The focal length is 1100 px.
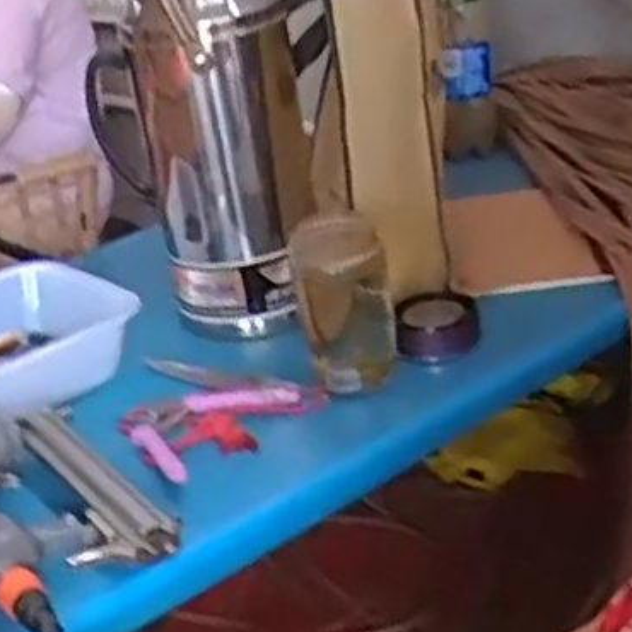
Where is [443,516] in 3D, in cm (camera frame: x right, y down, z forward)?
(19.6, 30.9, 170.8)

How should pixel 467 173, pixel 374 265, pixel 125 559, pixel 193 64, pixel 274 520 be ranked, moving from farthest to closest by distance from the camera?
pixel 467 173 > pixel 193 64 > pixel 374 265 > pixel 274 520 > pixel 125 559

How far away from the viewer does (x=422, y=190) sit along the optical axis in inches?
43.62

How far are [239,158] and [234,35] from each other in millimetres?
129

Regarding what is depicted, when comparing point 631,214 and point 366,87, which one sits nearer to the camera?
point 366,87

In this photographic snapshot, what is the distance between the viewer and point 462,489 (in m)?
1.74

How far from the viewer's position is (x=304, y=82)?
1187 mm

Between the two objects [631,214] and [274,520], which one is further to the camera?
[631,214]

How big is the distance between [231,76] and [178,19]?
0.248 feet

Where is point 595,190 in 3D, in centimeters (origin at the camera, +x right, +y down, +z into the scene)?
(33.5, -15.1, 133.2)

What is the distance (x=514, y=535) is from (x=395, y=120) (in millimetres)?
876

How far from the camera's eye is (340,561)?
1.60 meters

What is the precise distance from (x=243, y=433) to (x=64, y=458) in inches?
5.90

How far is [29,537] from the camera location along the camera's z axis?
29.40 inches

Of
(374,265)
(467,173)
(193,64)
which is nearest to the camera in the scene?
(374,265)

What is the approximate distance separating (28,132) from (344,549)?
1.02 metres

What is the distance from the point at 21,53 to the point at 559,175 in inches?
42.76

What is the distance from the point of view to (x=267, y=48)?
3.418ft

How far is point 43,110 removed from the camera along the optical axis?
6.715 feet

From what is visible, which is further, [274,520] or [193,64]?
[193,64]

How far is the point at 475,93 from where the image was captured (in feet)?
5.24

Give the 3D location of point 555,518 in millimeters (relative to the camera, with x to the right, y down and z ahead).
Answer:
(379, 320, 1762)

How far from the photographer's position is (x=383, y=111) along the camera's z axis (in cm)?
105.3
